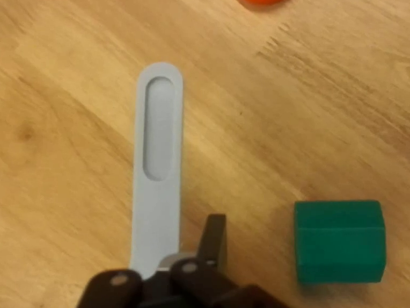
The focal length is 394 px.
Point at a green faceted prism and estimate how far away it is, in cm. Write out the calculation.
Location: (341, 243)
Opposite edges: (293, 243), (385, 241)
Size in the image = sqrt((385 - 293)**2 + (243 - 241)**2) = 92 px
Physical size ~ 3.8 cm
Distance = focal length * physical size / size in the image = 394 * 3.8 / 92 = 16.3 cm
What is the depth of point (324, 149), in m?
0.21
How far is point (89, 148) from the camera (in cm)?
21.5
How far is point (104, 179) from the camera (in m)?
0.21
